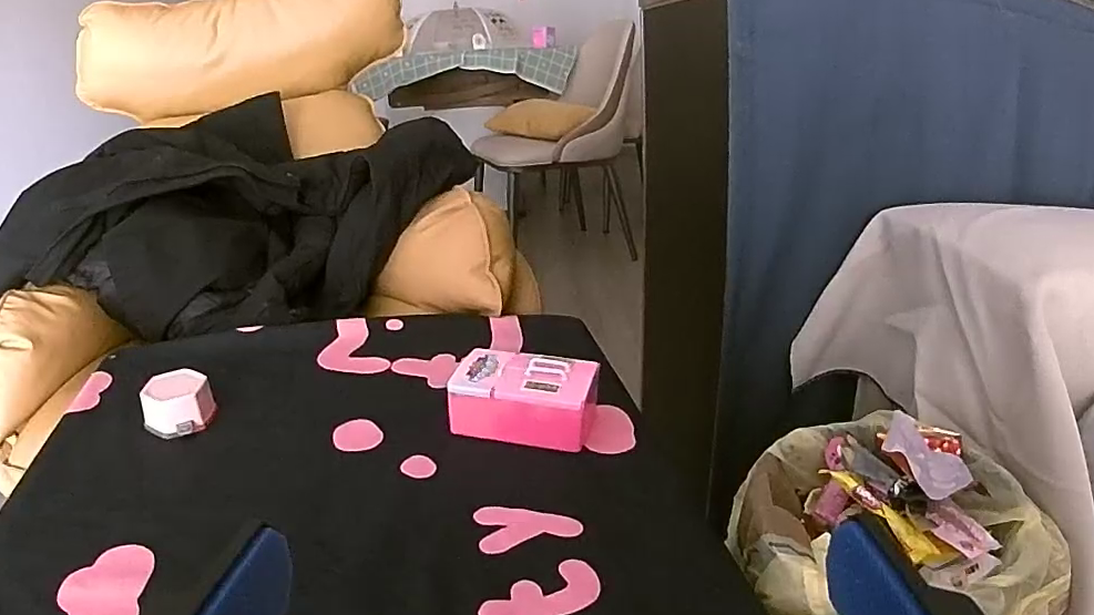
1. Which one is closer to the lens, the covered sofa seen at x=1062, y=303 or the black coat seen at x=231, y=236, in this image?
covered sofa
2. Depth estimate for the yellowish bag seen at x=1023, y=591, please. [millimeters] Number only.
343
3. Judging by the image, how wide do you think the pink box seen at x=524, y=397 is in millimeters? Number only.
73
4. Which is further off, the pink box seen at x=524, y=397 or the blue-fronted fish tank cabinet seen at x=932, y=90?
blue-fronted fish tank cabinet
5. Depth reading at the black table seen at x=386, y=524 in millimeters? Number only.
435
